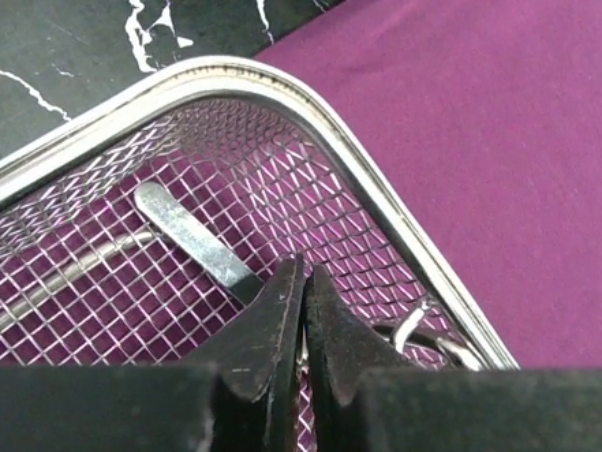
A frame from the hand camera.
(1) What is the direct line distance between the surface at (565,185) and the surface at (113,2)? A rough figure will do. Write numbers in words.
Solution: eighteen centimetres
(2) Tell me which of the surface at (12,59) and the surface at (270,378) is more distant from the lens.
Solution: the surface at (12,59)
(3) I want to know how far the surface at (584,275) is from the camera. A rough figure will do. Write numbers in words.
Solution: twenty-one centimetres
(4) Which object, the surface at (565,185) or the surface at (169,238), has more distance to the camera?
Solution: the surface at (565,185)
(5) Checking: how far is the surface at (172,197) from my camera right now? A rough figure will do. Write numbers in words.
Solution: fifteen centimetres
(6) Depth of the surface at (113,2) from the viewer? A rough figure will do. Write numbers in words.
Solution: sixteen centimetres
